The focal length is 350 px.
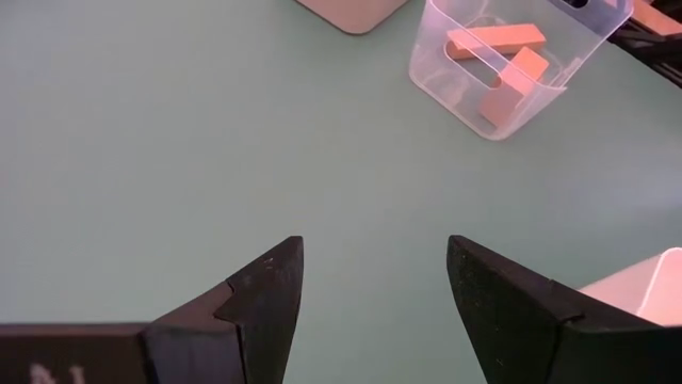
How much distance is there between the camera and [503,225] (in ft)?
0.945

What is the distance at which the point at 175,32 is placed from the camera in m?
0.319

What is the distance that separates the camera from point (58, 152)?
0.249 meters

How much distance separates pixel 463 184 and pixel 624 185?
0.172 m

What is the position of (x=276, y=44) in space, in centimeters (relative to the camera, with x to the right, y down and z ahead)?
(-6.6, -14.7, 33.5)

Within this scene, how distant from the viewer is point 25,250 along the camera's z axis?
21.7 cm

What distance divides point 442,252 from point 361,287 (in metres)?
0.071

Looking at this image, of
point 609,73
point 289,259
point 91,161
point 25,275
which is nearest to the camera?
point 289,259

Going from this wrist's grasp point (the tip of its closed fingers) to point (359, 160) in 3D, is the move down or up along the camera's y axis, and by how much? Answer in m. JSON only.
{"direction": "up", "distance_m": 0.048}

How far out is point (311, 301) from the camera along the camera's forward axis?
0.771 ft

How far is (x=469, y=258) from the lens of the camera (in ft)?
0.293

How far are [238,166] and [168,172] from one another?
0.165 ft

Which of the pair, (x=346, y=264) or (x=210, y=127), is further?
(x=210, y=127)

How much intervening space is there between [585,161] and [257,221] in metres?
0.317

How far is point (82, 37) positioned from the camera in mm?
298

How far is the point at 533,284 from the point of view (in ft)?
0.234

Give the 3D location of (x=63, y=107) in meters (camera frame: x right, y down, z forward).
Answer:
(-0.218, -0.068, 0.266)

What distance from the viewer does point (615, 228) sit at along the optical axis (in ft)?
1.004

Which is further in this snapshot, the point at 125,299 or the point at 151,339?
the point at 125,299

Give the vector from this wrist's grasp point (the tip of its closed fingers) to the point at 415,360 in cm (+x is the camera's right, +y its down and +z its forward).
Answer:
(3.8, 9.1, 12.0)

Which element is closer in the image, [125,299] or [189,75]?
[125,299]

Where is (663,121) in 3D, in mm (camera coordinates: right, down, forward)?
(359, -83, 384)

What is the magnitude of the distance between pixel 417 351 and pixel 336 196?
0.125 metres

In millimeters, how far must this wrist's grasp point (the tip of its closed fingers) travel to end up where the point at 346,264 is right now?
145

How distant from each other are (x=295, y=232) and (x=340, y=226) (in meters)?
0.034

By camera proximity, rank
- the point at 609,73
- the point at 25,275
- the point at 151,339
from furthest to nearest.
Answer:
the point at 609,73, the point at 25,275, the point at 151,339

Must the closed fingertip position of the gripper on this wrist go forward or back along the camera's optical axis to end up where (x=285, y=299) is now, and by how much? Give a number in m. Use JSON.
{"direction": "back", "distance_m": 0.026}
